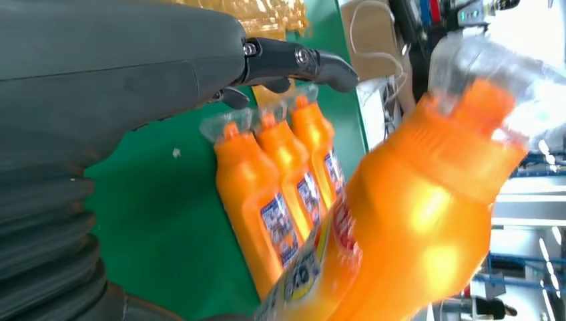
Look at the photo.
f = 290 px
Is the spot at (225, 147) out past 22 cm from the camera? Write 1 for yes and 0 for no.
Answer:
1
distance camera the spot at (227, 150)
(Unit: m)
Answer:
The camera is 0.355 m from the spot at (227, 150).
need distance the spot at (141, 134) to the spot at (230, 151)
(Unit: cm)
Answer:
The distance is about 10.4 cm.
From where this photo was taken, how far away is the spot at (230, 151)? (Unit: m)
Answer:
Roughly 0.355 m from the viewpoint.
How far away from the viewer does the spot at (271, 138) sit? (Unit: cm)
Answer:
Around 41.8 cm.
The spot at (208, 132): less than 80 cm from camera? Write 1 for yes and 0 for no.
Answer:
1
